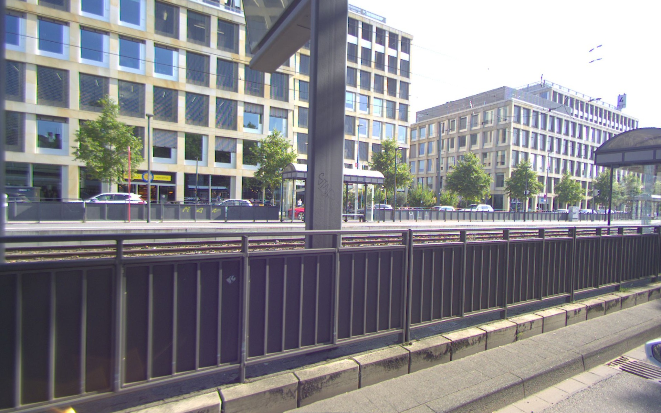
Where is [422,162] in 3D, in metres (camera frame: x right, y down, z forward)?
(19.84, -9.84, 75.43)

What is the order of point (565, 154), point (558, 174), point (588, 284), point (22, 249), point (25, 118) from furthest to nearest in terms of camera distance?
1. point (565, 154)
2. point (558, 174)
3. point (25, 118)
4. point (22, 249)
5. point (588, 284)

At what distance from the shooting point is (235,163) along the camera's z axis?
3471 centimetres

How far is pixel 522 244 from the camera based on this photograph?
929cm

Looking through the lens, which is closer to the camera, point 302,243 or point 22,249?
point 302,243

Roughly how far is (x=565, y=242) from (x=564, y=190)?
55521mm

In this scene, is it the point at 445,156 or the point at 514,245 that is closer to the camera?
the point at 514,245

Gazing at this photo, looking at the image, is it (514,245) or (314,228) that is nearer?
(314,228)

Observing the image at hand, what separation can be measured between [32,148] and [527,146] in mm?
68602

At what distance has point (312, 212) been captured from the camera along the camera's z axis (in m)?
2.60

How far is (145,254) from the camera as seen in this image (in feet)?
28.5

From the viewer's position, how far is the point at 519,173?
48.9 metres

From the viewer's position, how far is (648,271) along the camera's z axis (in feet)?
19.1

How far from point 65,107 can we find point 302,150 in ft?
111

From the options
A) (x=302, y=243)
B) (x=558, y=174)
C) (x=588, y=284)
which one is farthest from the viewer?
(x=558, y=174)

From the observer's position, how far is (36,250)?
8.06m

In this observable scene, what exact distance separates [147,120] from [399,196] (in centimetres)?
3287

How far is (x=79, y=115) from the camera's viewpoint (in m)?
28.0

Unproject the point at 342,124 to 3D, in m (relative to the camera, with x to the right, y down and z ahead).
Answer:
(0.07, -0.61, 2.55)

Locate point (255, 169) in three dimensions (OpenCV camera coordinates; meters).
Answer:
(-7.00, -3.43, 30.84)

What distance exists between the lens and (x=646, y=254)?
5689 mm

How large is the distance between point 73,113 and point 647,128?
116 ft

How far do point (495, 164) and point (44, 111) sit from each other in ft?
202
